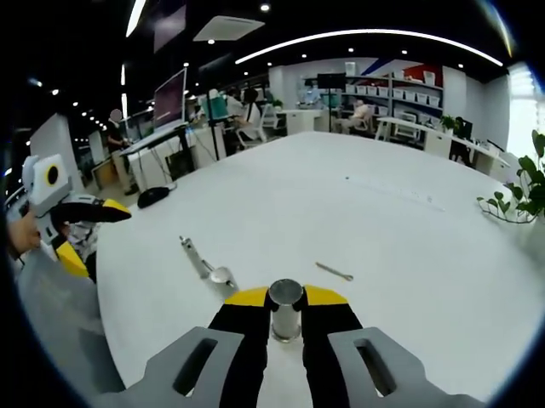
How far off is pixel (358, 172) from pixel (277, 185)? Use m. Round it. The distance is about 0.23 m.
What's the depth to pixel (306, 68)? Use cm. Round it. Looks like 458 cm.
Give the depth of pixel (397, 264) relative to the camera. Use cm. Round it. Its depth is about 20 cm.
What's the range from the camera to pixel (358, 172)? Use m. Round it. Approximately 0.46 m.
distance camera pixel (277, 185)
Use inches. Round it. Pixel (277, 185) sits about 17 in away.
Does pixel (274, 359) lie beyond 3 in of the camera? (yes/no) yes
